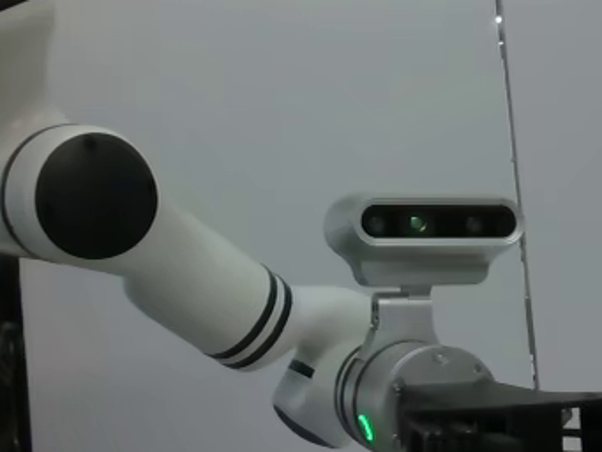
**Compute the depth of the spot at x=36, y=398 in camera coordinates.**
approximately 89.5 cm

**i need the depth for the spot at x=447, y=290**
approximately 87.8 cm

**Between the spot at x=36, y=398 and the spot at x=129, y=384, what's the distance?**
approximately 7.4 cm

